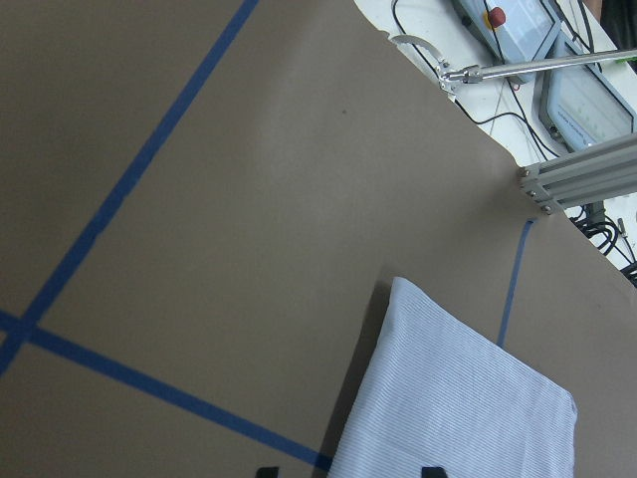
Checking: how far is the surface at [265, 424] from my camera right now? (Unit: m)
0.333 m
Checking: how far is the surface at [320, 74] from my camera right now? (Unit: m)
0.424 m
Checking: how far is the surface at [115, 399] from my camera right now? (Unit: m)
0.283 m
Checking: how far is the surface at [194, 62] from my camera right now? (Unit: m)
0.355 m
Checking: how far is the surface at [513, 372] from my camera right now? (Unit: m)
0.494 m
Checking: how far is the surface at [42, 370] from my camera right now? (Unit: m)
0.264 m
